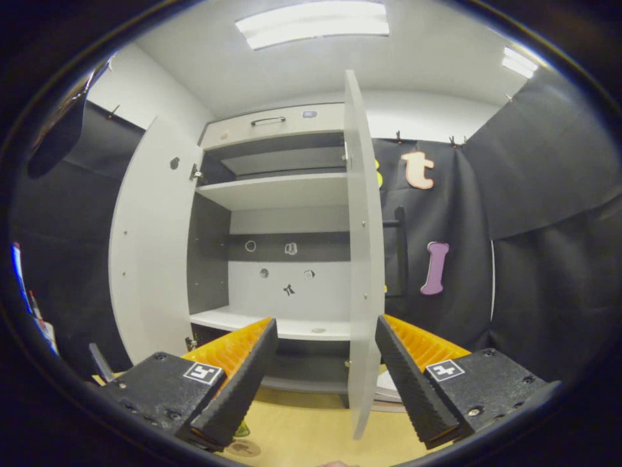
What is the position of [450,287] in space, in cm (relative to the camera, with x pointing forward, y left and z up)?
(81.4, -68.1, -29.8)

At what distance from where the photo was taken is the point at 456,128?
1.074m

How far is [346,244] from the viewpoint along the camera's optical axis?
0.736 metres

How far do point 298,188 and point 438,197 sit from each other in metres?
0.759

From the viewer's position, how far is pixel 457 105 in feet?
3.680

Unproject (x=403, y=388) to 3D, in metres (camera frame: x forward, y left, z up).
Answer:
(0.069, -0.046, -0.089)

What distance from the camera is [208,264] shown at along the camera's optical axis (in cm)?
65.3

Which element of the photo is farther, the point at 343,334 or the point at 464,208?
the point at 464,208

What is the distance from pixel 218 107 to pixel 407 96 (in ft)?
6.123

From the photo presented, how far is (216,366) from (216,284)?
2.328ft

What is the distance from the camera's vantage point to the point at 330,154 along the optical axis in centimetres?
66.6

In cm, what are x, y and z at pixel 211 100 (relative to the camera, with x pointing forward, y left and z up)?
(154.4, 105.2, 156.3)

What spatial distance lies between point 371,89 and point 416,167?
3.520 ft

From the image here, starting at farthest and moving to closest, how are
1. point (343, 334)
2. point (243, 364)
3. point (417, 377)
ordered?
point (343, 334), point (243, 364), point (417, 377)

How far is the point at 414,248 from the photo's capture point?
34.61 inches

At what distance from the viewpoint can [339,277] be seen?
72.0 cm

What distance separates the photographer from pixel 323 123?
0.534 metres

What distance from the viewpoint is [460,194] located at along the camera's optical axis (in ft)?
2.878

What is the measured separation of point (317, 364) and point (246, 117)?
3.404 feet

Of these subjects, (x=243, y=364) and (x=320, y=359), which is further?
(x=320, y=359)

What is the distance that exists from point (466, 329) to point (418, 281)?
1.481ft

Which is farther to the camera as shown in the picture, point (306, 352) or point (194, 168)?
point (306, 352)

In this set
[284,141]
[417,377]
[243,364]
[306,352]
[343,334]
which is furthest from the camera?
[306,352]
